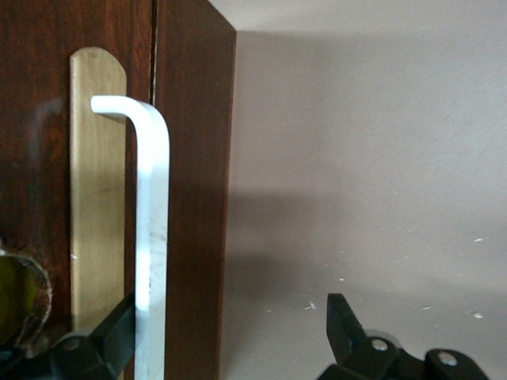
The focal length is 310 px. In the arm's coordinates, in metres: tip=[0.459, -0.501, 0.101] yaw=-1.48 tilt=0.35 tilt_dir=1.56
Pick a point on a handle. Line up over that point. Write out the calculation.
Handle: pixel (148, 122)
Spot straight below the gripper: (288, 257)
Gap right in the picture ≈ -0.019 m
Gap up in the picture ≈ 0.094 m
Picture right, in the arm's axes = (cos(yaw), sin(yaw)) = (cos(-1.48), sin(-1.48)) = (0.091, -0.996)
Picture up, in the arm's axes = (-sin(yaw), cos(yaw)) = (0.996, 0.091)
Move = gap right × picture right + gap up × picture up = -0.019 × (0.091, -0.996) + 0.094 × (0.996, 0.091) = (0.092, 0.027) m
Target = tip + move = (0.459, -0.501) + (0.092, 0.027) = (0.551, -0.474) m
Length of the move = √(0.092² + 0.027²) = 0.096 m
Lined up to begin with (within 0.02 m)? 0.096 ≥ 0.02, so no
